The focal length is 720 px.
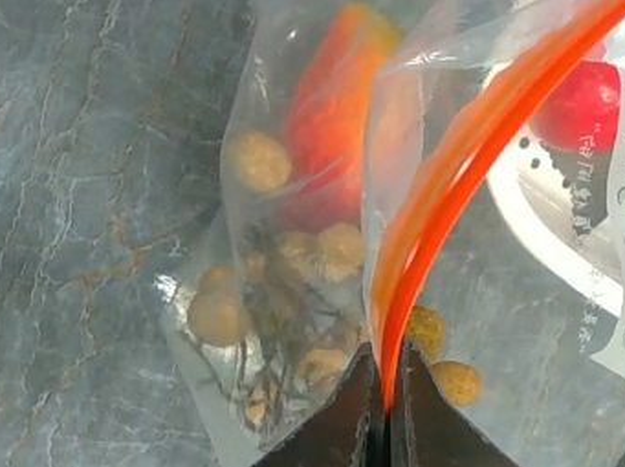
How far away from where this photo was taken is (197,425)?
0.38 m

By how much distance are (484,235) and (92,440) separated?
0.23 meters

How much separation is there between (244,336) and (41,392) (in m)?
0.10

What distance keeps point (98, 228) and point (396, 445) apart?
0.29 meters

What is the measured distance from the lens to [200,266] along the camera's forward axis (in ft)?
1.19

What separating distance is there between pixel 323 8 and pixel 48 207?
15.9 cm

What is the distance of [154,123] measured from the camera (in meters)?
0.35

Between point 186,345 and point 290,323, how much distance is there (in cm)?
5.5

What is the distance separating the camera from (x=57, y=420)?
1.204 ft

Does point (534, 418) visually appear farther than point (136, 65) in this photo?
Yes

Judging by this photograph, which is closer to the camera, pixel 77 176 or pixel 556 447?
pixel 77 176

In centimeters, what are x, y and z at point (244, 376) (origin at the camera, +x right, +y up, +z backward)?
(-3.4, -7.4, -37.3)

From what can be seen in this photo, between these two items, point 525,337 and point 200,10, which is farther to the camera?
point 525,337

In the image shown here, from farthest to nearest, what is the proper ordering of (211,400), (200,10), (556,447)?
(556,447) > (211,400) > (200,10)

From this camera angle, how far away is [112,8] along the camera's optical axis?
340 mm

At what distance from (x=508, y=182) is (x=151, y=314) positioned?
18.7 cm

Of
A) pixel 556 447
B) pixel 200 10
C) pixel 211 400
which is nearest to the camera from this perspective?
pixel 200 10

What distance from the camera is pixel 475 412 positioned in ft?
1.28

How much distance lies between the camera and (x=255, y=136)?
350 mm

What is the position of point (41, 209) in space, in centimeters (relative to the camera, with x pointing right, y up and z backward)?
(-12.5, 1.1, -35.0)

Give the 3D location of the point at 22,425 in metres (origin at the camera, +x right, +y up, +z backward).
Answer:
(-0.141, -0.095, -0.366)

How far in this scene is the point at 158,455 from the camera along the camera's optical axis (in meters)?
0.38

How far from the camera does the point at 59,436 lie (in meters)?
0.37
